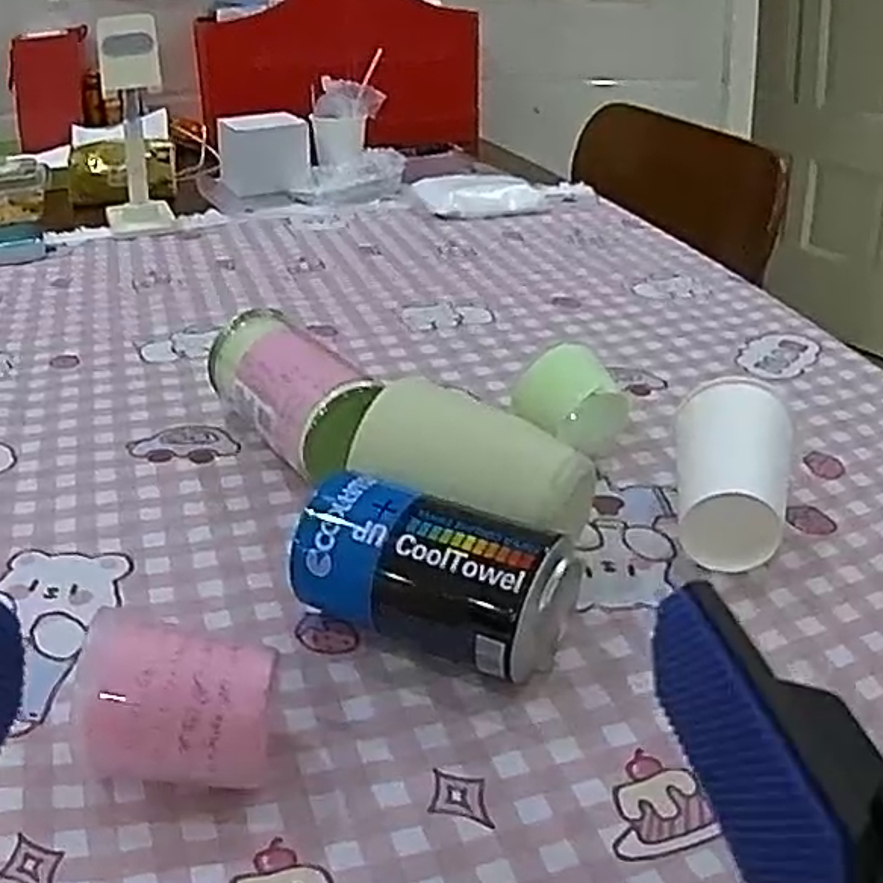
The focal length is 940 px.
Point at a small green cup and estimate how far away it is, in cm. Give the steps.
Location: (571, 399)
Edges: (525, 366), (628, 425)
Size in the image = √((628 − 525)² + (425 − 366)²) = 119 px
Real size ≈ 7.1 cm
Depth = focal length × real size / size in the image = 940 × 7.1 / 119 = 56.1 cm
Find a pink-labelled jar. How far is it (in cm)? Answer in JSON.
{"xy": [285, 373], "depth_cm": 52.2}
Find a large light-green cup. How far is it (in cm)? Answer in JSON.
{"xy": [471, 453], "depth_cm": 42.5}
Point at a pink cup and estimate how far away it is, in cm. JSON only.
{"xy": [179, 700], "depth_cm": 30.2}
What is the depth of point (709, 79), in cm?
166.3
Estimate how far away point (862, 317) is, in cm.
235.8
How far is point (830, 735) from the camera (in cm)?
8.1
